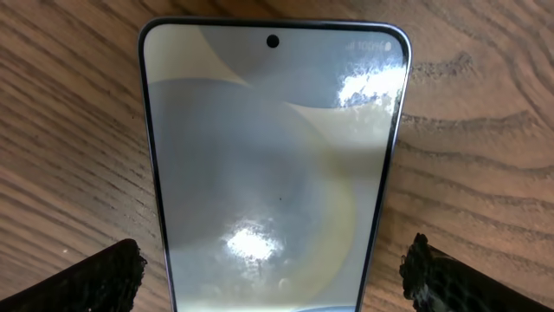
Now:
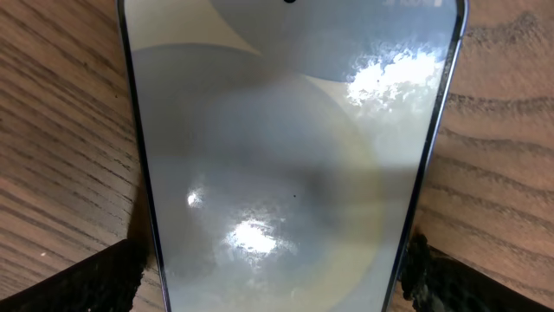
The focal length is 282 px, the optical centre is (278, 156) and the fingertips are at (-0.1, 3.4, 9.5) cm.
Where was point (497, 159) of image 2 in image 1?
[450, 168]
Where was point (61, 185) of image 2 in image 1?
[84, 191]
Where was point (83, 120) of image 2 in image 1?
[105, 137]
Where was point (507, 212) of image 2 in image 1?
[462, 213]
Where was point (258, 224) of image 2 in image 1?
[250, 223]
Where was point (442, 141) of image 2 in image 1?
[403, 154]
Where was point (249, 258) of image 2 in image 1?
[243, 253]
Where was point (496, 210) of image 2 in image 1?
[452, 211]
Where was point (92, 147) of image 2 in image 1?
[111, 159]
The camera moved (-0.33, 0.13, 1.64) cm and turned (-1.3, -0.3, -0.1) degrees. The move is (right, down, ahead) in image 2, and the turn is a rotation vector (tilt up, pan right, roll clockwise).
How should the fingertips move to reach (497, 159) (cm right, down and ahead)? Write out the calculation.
In image 1: (450, 168)
Lens distortion: small
Corrected for the turn = (450, 168) rotated by (1.3, 0.3, 0.1) degrees = (452, 162)
Disparity in x = 452 − 497 = -45 px
Pixels from centre = 452 − 278 = 174 px
Depth = (focal length × move right − pixels from centre × move ahead) / disparity = (282 × (-0.33) − 174 × 1.64) / (-45) = (-93.06 − 285.36) / (-45) = -378.42 / (-45) = 8.4 cm
Right of the camera = (x − centre x) × depth / focal length = (497 − 278) × 8.4 / 282 = 6.5 cm
Down from the camera = (y − centre y) × depth / focal length = (159 − 156) × 8.4 / 282 = 0.1 cm
From the fingertips = (right, down, depth) − fingertips = (6.5, 0.1, 8.4) − (-0.1, 3.4, 9.5) = (6.6, -3.3, -1.1) cm
Would the fingertips close on that exact spot? no
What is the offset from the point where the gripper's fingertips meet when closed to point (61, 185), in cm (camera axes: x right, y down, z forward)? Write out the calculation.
In image 1: (84, 191)
Lens distortion: small
Corrected for the turn = (84, 191) rotated by (1.3, 0.3, 0.1) degrees = (87, 184)
Disparity in x = 87 − 61 = 26 px
Pixels from centre = 87 − 278 = -191 px
Depth = (focal length × move right − pixels from centre × move ahead) / disparity = (282 × (-0.33) − (-191) × 1.64) / 26 = (-93.06 − (-313.24)) / 26 = 220.18 / 26 = 8.5 cm
Right of the camera = (x − centre x) × depth / focal length = (61 − 278) × 8.5 / 282 = -6.5 cm
Down from the camera = (y − centre y) × depth / focal length = (185 − 156) × 8.5 / 282 = 0.9 cm
From the fingertips = (right, down, depth) − fingertips = (-6.5, 0.9, 8.5) − (-0.1, 3.4, 9.5) = (-6.4, -2.5, -1.0) cm
Would the fingertips close on that exact spot? no
